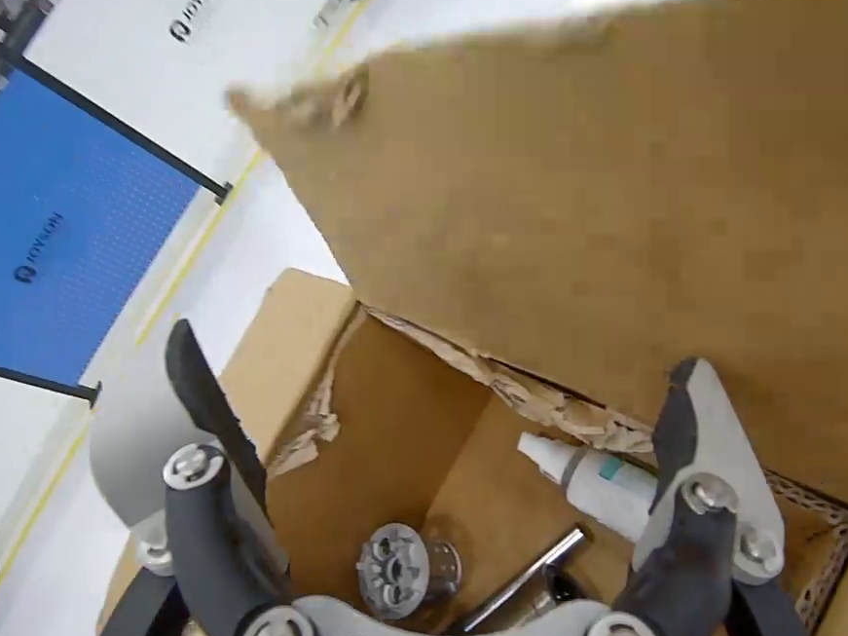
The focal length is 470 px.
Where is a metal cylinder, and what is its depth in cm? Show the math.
Location: (404, 569)
Opposite edges: (386, 524), (424, 604)
Size in pixels = sqrt((424 - 386)^2 + (604 - 524)^2) = 89 px
Physical size ≈ 5.5 cm
Depth = focal length * physical size / size in pixels = 470 * 5.5 / 89 = 29.0 cm
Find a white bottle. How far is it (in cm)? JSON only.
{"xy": [611, 490], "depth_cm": 25.7}
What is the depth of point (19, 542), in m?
2.585
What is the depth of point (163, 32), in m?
2.186
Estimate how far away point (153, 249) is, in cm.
257.0
